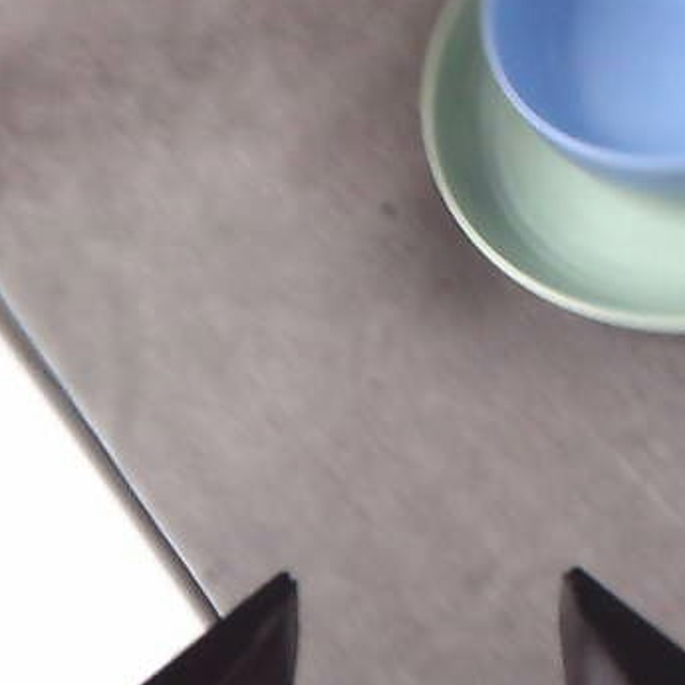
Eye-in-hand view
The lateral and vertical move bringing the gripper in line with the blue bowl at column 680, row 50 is 0.095 m right and 0.068 m up.
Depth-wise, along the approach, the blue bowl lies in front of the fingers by 0.256 m.
